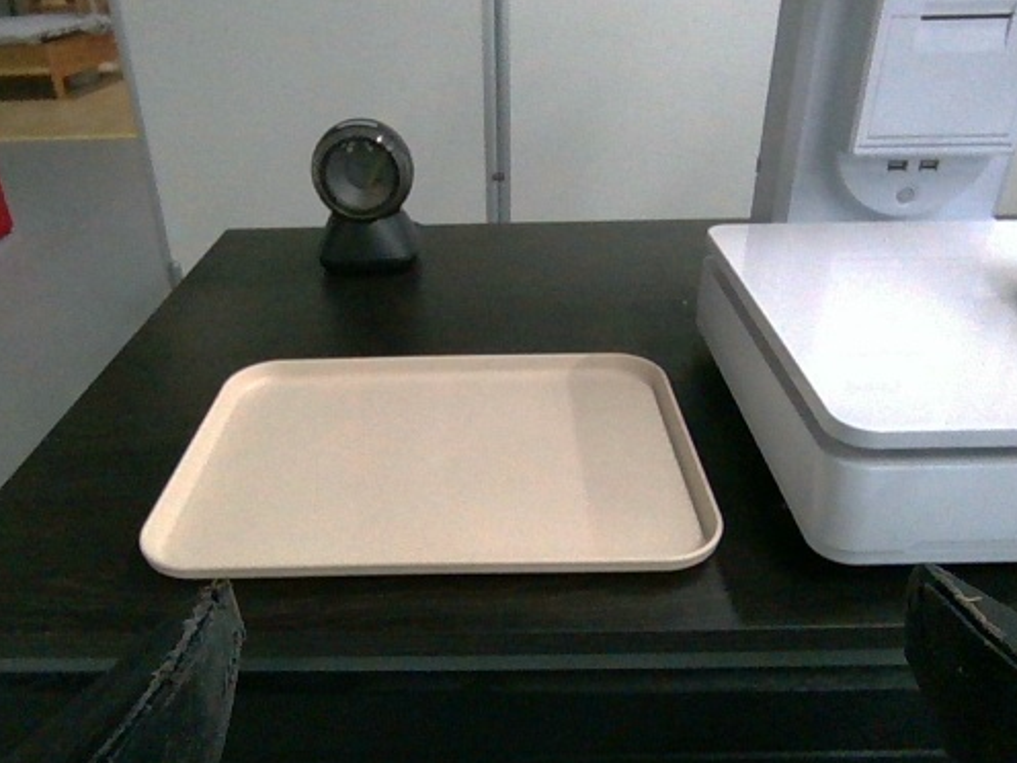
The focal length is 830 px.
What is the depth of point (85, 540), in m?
0.447
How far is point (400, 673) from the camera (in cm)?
39.3
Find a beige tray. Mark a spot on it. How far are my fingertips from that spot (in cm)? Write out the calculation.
Where the fingertips would meet: pixel (568, 596), depth ≈ 10.0 cm
Beige tray: pixel (441, 462), depth ≈ 50.2 cm
Ahead = object depth - fingertip depth = 50.2 - 10.0 = 40.2 cm
Right of the fingertips ≈ -4.2 cm
Down from the fingertips ≈ 0.9 cm
Distance = √(ahead² + right² + down²) = √(40.2² + (-4.2)² + 0.9²) = 40.4 cm
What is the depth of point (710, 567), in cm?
41.6
